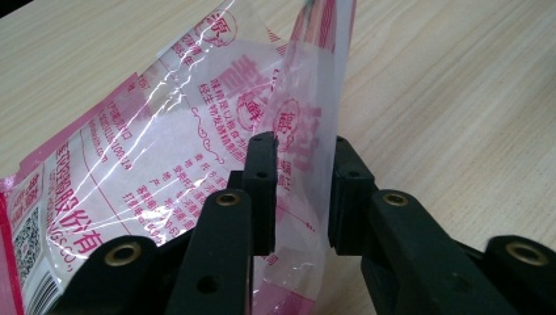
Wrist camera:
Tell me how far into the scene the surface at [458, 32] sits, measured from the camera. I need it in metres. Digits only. 0.159
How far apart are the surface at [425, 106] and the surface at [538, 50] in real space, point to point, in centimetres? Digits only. 6.6
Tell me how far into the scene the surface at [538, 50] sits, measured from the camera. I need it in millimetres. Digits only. 142
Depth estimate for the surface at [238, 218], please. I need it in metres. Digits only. 0.067
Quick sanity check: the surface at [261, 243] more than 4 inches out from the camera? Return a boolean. false
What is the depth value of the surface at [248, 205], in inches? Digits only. 2.8
